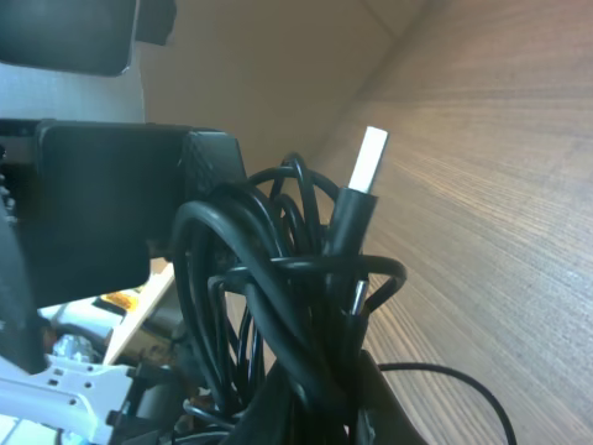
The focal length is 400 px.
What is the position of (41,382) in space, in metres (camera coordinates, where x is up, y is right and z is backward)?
(-0.148, -0.234, -0.388)

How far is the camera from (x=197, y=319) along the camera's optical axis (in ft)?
0.382

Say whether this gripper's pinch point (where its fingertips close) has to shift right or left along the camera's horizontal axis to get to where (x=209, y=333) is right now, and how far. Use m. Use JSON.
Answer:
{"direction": "left", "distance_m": 0.032}

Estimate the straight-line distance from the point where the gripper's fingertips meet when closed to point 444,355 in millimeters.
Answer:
277

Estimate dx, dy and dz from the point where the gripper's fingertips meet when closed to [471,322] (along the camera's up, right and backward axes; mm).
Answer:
(-49, 140, -232)

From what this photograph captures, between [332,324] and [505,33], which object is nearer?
[332,324]

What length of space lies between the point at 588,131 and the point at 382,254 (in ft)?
0.818

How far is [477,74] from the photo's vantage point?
0.531 meters

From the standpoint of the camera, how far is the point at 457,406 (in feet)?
0.975

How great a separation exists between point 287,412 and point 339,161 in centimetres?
72.8

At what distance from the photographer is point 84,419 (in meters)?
0.387

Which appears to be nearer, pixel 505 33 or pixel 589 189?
pixel 589 189

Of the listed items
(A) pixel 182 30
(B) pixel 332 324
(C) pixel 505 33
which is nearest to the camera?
(B) pixel 332 324

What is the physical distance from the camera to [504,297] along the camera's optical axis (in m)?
0.312

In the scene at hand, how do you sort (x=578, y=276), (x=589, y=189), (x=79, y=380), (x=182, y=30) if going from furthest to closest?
(x=182, y=30) → (x=79, y=380) → (x=589, y=189) → (x=578, y=276)

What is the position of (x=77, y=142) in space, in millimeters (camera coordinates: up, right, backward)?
(27, -74, -142)

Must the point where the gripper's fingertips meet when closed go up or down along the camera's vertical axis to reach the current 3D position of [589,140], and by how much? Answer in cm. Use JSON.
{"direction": "up", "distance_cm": 10.5}

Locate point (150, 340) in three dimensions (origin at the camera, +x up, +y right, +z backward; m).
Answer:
(-0.649, -0.797, -2.273)

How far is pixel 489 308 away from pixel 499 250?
56 millimetres

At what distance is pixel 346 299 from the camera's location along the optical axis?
0.085 m

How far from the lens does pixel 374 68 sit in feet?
2.882

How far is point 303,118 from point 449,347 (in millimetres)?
666

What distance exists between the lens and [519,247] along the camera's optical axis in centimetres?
32.6

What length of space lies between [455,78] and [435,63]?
9.8cm

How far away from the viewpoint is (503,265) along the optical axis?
1.084 ft

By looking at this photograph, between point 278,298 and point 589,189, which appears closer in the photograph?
point 278,298
